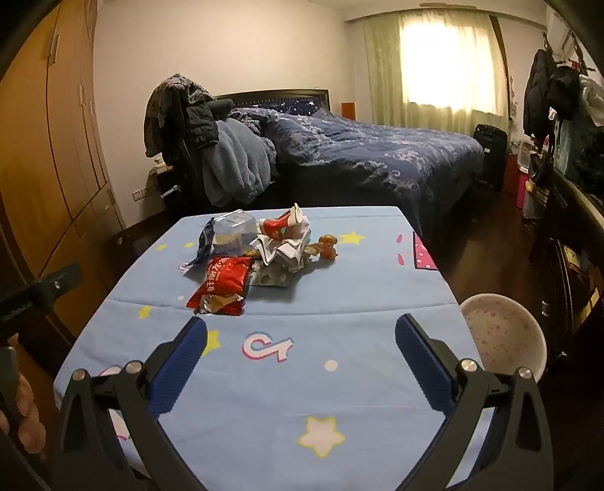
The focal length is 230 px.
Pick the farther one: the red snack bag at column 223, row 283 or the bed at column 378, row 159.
I think the bed.
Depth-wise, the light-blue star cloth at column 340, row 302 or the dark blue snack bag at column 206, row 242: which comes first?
Pretty sure it's the light-blue star cloth.
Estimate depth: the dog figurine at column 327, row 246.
I'd estimate 0.345 m.
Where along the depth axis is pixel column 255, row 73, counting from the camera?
2.026 m from the camera.
